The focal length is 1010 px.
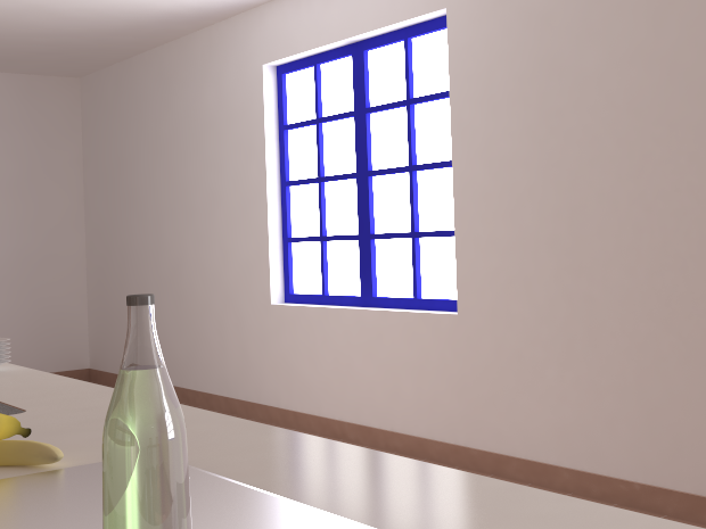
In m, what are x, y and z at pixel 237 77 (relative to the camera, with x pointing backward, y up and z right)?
(-6.33, 1.16, -0.72)

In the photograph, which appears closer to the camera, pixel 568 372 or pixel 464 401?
pixel 568 372

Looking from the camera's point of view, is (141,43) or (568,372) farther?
(141,43)

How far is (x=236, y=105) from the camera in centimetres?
635

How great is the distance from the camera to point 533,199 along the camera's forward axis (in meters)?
4.24

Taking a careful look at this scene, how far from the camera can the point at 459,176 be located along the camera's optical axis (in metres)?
4.63

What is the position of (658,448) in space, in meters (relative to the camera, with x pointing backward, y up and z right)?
(-3.75, -0.70, 1.15)

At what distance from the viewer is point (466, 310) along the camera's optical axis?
4634 mm

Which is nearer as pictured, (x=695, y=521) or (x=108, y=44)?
(x=695, y=521)

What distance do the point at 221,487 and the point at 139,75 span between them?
6749 mm

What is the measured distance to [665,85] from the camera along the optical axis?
3.64 meters

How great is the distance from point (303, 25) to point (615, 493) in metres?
3.13

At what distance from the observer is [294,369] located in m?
5.91

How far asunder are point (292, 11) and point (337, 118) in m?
0.70

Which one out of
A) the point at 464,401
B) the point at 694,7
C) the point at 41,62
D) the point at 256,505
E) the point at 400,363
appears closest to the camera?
the point at 256,505

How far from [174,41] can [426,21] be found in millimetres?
2660

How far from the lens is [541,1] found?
13.6 ft

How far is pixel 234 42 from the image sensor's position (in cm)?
634

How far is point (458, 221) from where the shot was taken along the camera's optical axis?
4.65m

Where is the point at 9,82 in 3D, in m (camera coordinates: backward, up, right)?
(-8.21, 1.45, -2.70)

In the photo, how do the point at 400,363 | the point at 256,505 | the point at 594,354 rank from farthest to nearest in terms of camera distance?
the point at 400,363, the point at 594,354, the point at 256,505

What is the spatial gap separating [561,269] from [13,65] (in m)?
5.31

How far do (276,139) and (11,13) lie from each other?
5.66ft
